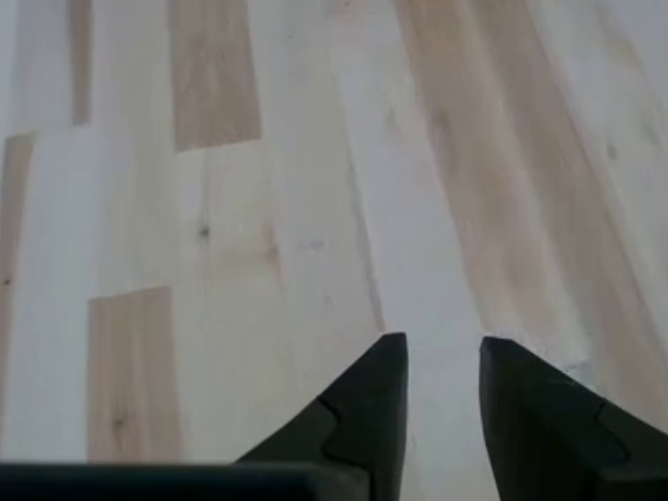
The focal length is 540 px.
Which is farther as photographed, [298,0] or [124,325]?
[298,0]

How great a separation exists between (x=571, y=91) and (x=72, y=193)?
0.893 ft

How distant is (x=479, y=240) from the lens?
0.863 feet

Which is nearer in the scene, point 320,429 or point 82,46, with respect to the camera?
point 320,429

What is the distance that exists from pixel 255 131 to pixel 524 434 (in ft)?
0.82

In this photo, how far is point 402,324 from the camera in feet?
0.82

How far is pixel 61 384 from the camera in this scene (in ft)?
0.82

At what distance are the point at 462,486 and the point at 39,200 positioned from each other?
0.25m

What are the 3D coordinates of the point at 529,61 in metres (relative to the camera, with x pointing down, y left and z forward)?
(-0.110, -0.114, 0.306)

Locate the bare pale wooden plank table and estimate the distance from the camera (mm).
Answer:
(191, 208), 282 mm

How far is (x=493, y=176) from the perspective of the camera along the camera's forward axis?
27.7cm

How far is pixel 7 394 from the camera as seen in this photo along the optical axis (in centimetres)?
25.1

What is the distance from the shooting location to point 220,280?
0.870ft

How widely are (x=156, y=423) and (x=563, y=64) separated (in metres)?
0.28

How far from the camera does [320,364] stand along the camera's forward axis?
0.803ft

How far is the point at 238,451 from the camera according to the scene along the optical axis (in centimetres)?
23.2

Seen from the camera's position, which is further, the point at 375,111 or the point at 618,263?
the point at 375,111

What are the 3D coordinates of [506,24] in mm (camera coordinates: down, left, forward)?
(-136, -104, 318)
